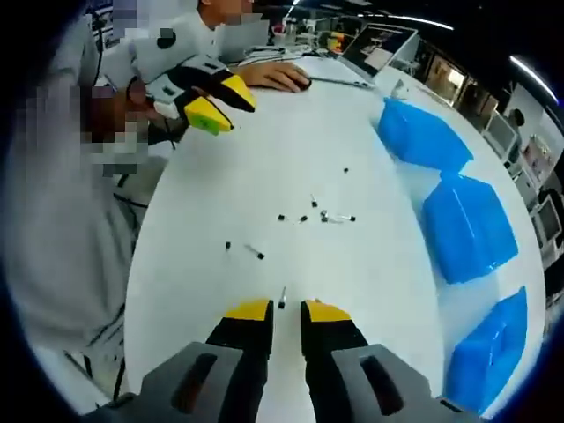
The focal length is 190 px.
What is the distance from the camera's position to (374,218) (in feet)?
0.564

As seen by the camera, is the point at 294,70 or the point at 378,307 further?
the point at 294,70

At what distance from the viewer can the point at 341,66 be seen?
1.623 ft

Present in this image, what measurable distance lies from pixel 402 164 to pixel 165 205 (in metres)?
0.307

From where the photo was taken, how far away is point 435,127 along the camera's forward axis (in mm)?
261

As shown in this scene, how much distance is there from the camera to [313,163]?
20.8 cm

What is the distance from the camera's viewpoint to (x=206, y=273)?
0.136 m

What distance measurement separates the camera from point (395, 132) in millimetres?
228

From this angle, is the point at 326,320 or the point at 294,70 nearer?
the point at 326,320

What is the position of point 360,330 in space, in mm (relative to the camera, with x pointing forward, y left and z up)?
(116, -58, -91)

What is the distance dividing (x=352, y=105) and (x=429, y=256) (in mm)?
314

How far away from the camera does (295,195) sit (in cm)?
18.2

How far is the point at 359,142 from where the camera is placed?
241 mm

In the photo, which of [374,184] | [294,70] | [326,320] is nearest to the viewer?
[326,320]

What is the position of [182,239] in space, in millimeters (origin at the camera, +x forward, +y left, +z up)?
(150, 95, -24)

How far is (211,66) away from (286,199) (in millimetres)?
174

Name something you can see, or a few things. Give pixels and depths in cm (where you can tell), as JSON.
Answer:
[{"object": "white table", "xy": [370, 282], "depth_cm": 13.7}, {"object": "laptop", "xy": [379, 48]}, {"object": "bins", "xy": [467, 229]}, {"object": "mouse", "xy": [304, 86], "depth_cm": 32.7}]

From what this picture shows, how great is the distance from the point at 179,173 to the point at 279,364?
0.724 feet
